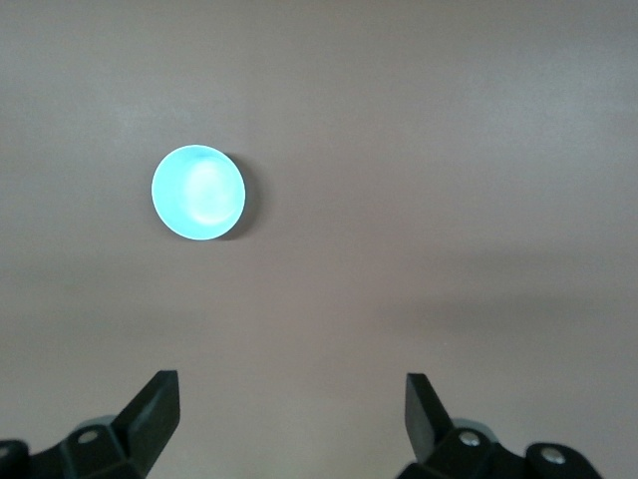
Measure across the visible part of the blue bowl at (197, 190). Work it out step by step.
Physical size ≈ 12.1 cm
Edges: (198, 145), (198, 239)
Size in pixels = 239 - 145 = 94 px
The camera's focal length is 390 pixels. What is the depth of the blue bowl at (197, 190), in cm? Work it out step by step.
Distance = focal length · physical size / size in pixels = 390 · 12.1 / 94 = 50.2 cm
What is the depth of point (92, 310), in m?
0.560
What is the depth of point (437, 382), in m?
0.566
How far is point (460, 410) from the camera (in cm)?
57.3
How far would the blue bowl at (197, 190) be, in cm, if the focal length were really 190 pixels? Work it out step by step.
Distance = focal length · physical size / size in pixels = 190 · 12.1 / 94 = 24.5 cm
